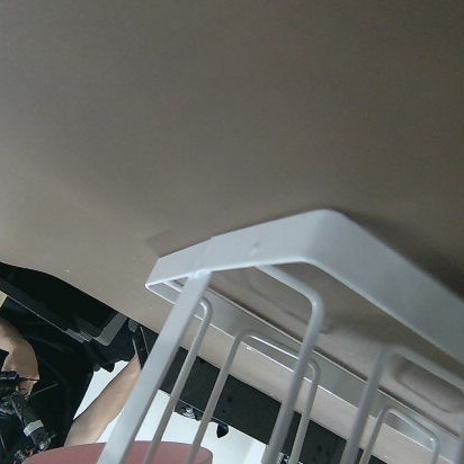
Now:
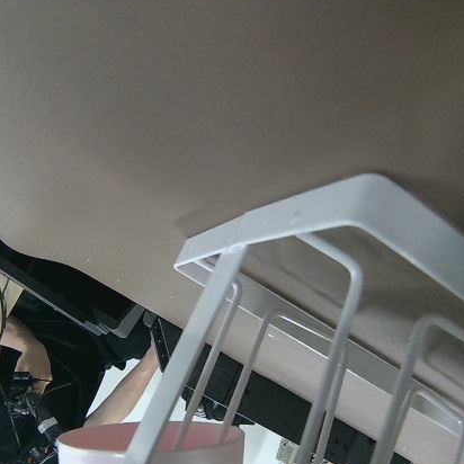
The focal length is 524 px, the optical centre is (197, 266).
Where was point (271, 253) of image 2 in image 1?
[241, 276]
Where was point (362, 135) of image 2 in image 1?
[314, 174]
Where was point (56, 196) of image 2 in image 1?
[30, 211]
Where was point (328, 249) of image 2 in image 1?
[288, 280]
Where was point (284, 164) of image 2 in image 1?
[244, 196]
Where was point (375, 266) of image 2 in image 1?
[338, 294]
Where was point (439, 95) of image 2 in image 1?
[384, 142]
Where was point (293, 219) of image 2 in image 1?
[253, 250]
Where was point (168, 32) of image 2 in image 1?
[119, 68]
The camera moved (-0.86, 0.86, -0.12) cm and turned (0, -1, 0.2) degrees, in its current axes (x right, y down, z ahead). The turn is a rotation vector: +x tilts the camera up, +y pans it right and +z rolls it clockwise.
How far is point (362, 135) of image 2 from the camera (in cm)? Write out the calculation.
Match in image 1: (314, 174)
Lens distortion: small
With the camera's turn undone = (314, 174) rotated by (0, 1, -0.2) degrees = (323, 173)
Shift in x = 323 − 362 = -39 px
Pixels from centre = 323 − 197 = 126 px
Depth = (focal length × move right − pixels from centre × move ahead) ÷ shift = (524 × (-0.86) − 126 × (-0.12)) ÷ (-39) = (-450.64 − (-15.12)) ÷ (-39) = -435.52 ÷ (-39) = 11.2 cm
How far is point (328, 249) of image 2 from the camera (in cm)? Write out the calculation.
Match in image 1: (288, 280)
Lens distortion: small
With the camera's turn undone = (288, 280) rotated by (0, 1, -0.2) degrees = (297, 280)
Shift in x = 297 − 328 = -31 px
Pixels from centre = 297 − 197 = 100 px
Depth = (focal length × move right − pixels from centre × move ahead) ÷ shift = (524 × (-0.86) − 100 × (-0.12)) ÷ (-31) = (-450.64 − (-12)) ÷ (-31) = -438.64 ÷ (-31) = 14.1 cm
